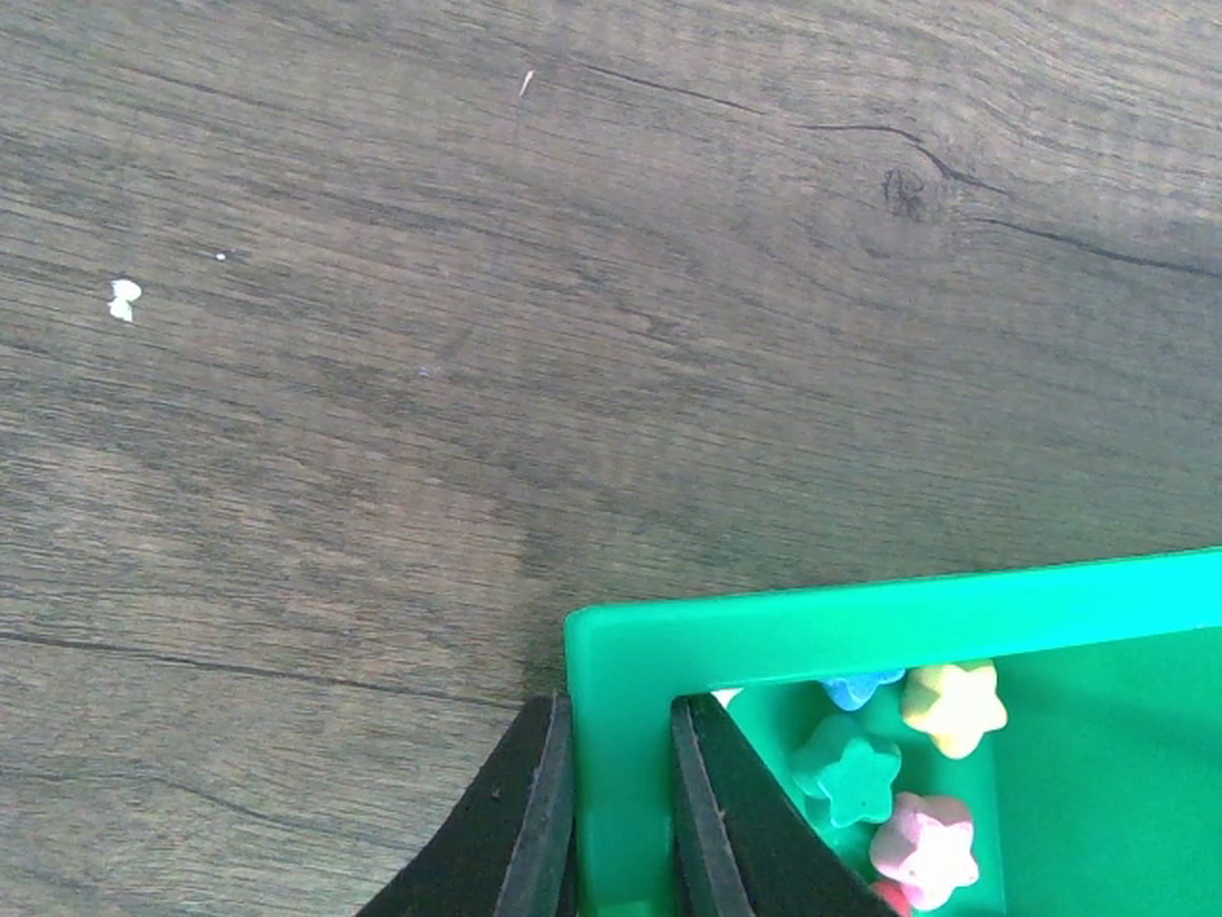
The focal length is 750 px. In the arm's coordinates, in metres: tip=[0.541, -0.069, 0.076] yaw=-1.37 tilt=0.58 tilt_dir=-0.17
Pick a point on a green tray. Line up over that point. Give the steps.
Green tray: at (1093, 797)
Where the gripper would land: (553, 659)
Gap right in the image: about 0.102 m
Gap up in the image: about -0.026 m
Image right, in the arm's axes = (cos(yaw), sin(yaw)) = (cos(-1.37), sin(-1.37)) = (0.199, -0.980)
Image up, in the arm's axes = (-sin(yaw), cos(yaw)) = (0.980, 0.199)
Move = gap right * image right + gap up * image up = 0.102 * (0.199, -0.980) + (-0.026) * (0.980, 0.199) = (-0.005, -0.105) m
Target = tip + move = (0.541, -0.069) + (-0.005, -0.105) = (0.536, -0.174) m
Distance to move = sqrt((-0.005)^2 + (-0.105)^2) = 0.105 m
Lined up before moving (within 0.02 m)? 0.105 >= 0.02, so no
